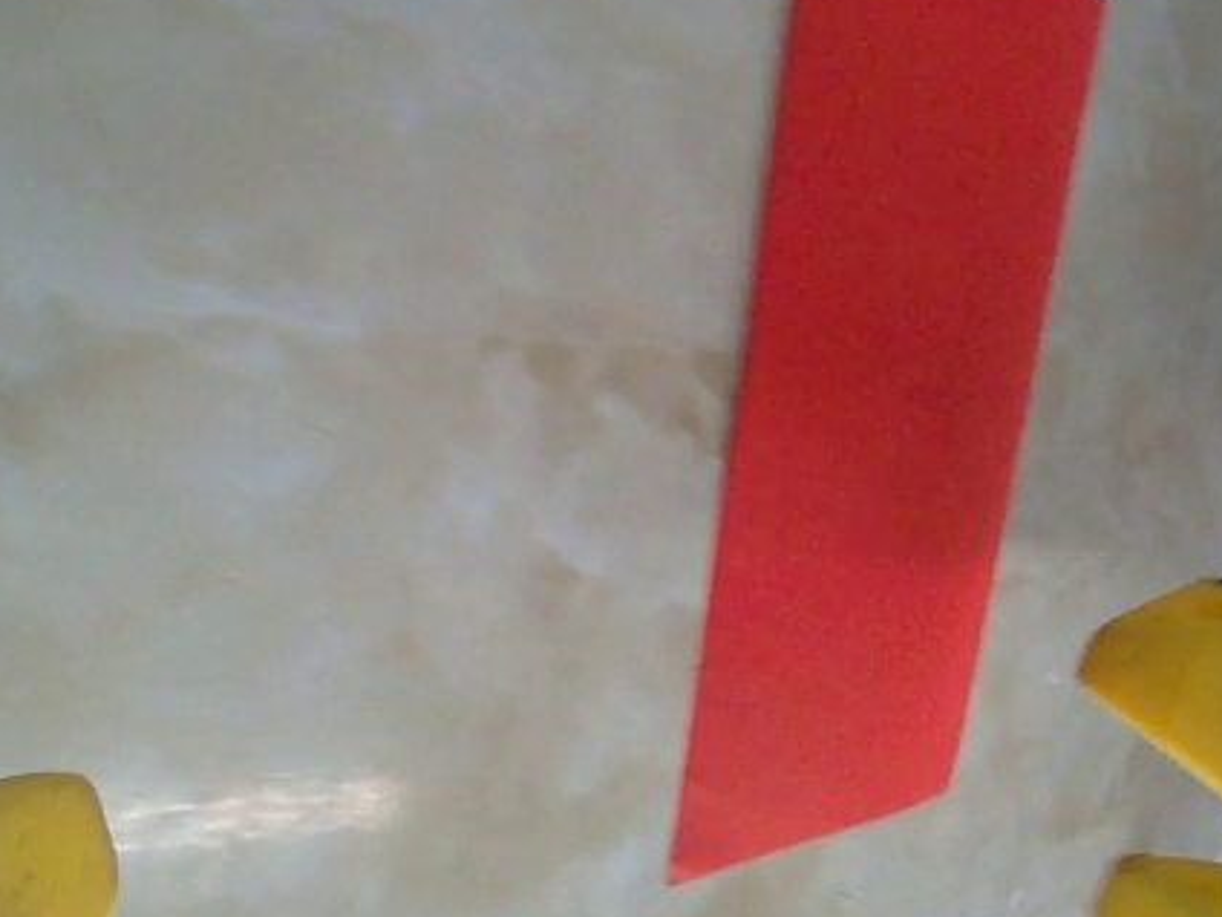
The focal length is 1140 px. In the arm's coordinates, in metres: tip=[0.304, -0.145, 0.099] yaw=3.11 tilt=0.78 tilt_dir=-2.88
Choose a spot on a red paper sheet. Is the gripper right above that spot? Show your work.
Red paper sheet: pixel (943, 50)
Spot straight below the gripper: (236, 561)
Error right in the image ≈ 0.153 m
Error up in the image ≈ 0.075 m
Image right, in the arm's axes = (cos(yaw), sin(yaw)) = (cos(3.11), sin(3.11)) = (-1.000, 0.032)
Image up, in the arm's axes = (-sin(yaw), cos(yaw)) = (-0.032, -1.000)
Move = error right × image right + error up × image up = 0.153 × (-1.000, 0.032) + 0.075 × (-0.032, -1.000) = (-0.155, -0.070) m
Target = tip + move = (0.304, -0.145) + (-0.155, -0.070) = (0.149, -0.215) m
Length of the move = √((-0.155)² + (-0.070)²) = 0.170 m
Lined up (within 0.02 m)? 0.170 ≥ 0.02, so no
